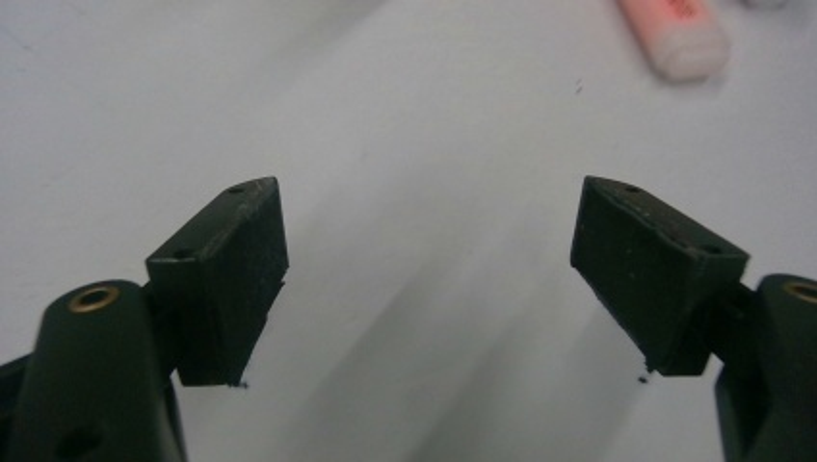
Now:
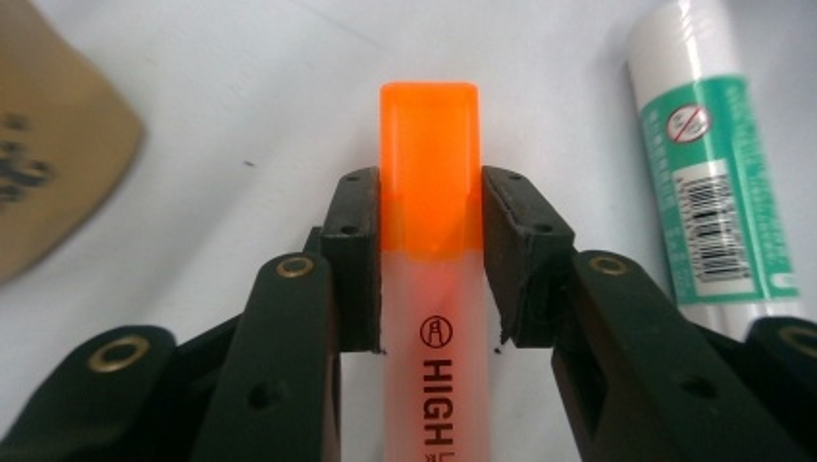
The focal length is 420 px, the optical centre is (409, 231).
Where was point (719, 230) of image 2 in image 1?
out of view
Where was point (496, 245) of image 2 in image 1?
on the gripper
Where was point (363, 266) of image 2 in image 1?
on the gripper
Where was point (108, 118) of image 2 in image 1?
out of view
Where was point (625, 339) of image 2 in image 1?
on the gripper
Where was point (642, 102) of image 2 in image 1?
out of view
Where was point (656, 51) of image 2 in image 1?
out of view
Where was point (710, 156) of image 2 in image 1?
out of view
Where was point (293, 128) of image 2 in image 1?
out of view
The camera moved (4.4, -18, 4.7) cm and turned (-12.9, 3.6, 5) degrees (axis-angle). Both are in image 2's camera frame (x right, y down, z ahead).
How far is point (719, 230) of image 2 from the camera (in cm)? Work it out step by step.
In image 1: out of view, so can't triangulate
Depth ~ 10.1 cm
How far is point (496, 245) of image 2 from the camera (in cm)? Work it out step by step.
In image 1: it moves with the camera, so can't triangulate
Depth ~ 9.0 cm
